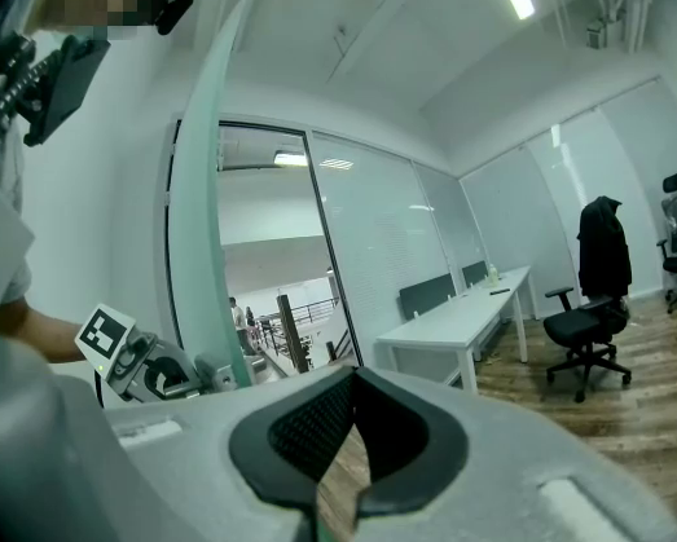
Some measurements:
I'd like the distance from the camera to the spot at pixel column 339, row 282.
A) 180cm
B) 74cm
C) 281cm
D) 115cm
D) 115cm
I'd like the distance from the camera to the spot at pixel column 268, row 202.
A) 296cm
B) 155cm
A) 296cm
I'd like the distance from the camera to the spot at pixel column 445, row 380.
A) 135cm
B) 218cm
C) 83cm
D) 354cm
A) 135cm
